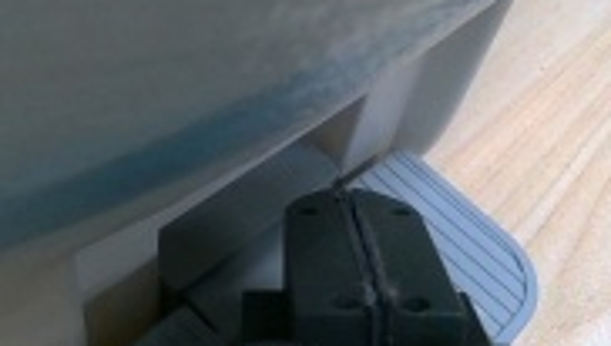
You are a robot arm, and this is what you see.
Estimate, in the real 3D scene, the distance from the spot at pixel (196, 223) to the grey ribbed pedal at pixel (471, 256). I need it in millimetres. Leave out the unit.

47

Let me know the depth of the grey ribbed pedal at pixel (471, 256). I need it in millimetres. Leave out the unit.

124

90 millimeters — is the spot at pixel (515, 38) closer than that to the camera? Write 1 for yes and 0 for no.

0

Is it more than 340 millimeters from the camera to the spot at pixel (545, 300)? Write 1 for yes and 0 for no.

0

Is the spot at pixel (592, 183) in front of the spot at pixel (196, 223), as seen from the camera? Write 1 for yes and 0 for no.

0

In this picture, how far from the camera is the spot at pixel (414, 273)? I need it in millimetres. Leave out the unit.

83

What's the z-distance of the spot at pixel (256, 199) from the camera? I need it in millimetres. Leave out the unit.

119

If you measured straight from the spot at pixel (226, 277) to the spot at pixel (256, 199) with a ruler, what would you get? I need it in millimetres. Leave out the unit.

17

